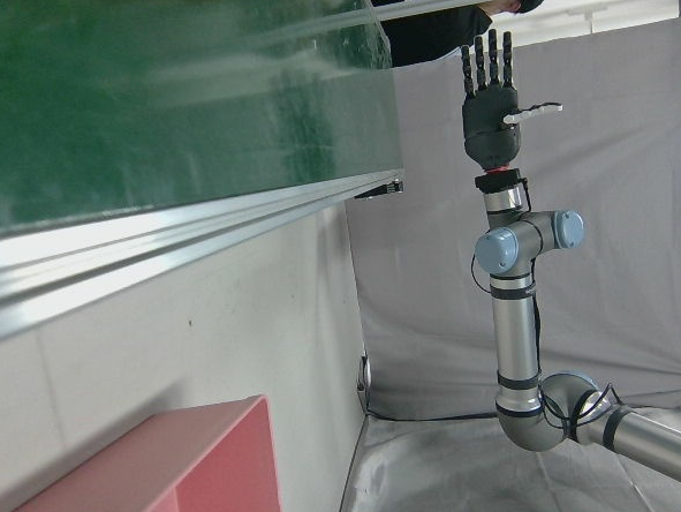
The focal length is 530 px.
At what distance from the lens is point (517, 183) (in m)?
1.04

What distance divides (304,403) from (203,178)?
82.2 centimetres

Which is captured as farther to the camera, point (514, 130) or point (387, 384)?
point (387, 384)

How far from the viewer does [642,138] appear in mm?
1324

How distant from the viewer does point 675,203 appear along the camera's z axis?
134.1 centimetres

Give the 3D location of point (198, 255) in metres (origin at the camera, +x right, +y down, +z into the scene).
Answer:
(-0.049, 0.000, 0.185)

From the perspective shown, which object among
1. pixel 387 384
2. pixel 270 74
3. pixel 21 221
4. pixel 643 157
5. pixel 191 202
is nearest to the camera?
pixel 21 221

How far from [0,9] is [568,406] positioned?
1139 mm

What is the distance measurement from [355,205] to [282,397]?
778 millimetres

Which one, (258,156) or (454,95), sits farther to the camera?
(454,95)

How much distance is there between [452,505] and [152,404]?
2.806 ft

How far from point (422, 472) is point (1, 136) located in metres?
1.28

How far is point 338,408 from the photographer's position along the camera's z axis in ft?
3.95

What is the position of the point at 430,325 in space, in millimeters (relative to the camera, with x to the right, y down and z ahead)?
(262, 203, 1545)

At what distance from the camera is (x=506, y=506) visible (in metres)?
1.12

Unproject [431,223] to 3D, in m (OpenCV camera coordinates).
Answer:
(0.257, -0.093, 1.493)

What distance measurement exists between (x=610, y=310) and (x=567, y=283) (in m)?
0.14

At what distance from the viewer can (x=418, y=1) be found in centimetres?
138.7

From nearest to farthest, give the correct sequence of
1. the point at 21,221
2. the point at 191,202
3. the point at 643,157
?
the point at 21,221 < the point at 191,202 < the point at 643,157

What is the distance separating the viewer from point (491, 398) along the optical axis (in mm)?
1533

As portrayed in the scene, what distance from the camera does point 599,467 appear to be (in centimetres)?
119.5

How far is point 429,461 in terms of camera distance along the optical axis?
1286 millimetres

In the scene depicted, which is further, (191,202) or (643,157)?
(643,157)
